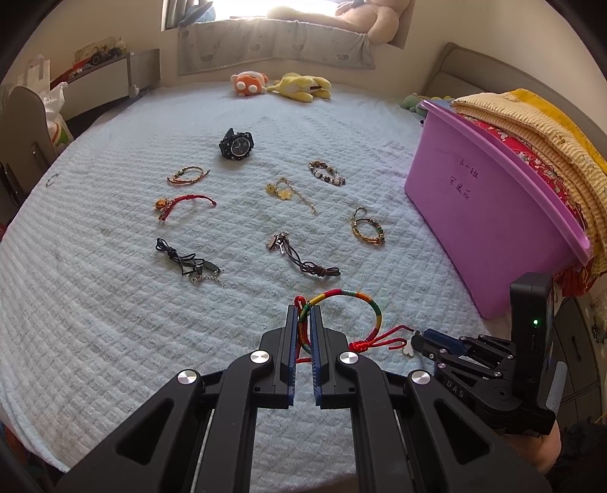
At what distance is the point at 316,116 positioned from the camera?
2.116 feet

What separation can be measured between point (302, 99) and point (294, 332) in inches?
35.46

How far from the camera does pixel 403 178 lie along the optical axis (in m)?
0.464

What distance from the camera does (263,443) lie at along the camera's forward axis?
0.146 metres

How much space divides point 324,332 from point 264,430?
0.444ft

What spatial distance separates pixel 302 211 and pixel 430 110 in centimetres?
26.6

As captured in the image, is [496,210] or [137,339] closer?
[137,339]

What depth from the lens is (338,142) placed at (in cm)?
51.9

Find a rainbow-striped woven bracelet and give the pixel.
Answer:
[357, 300]

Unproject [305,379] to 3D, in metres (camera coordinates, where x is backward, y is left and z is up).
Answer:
(-0.190, -0.002, -0.114)

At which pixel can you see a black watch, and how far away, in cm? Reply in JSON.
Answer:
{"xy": [236, 145], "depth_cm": 39.6}

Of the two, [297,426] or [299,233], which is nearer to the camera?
[297,426]

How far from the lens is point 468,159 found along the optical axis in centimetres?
24.1

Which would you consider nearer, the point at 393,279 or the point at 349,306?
the point at 349,306

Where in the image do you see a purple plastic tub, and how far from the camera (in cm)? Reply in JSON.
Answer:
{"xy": [493, 228], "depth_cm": 22.1}

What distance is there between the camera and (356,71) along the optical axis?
109.9cm

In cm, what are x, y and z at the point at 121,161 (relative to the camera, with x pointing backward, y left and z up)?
(-37.2, 40.8, 20.7)

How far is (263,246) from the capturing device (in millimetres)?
283

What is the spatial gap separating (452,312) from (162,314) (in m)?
0.347

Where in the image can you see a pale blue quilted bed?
(95, 303)

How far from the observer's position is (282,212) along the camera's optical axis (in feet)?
1.066
